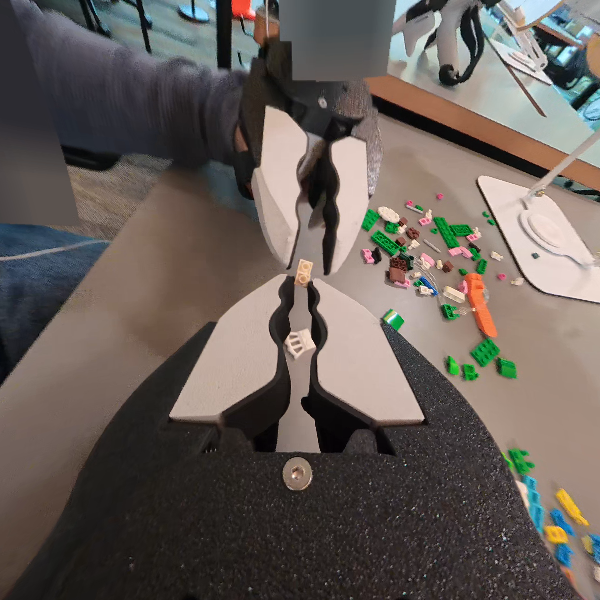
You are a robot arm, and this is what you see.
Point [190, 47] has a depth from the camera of one thousand eight hundred sixty-eight millimetres.
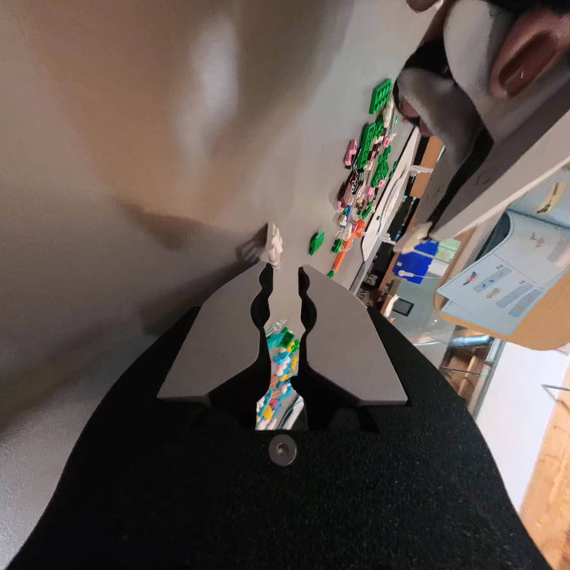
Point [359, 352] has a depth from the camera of seventy-six millimetres.
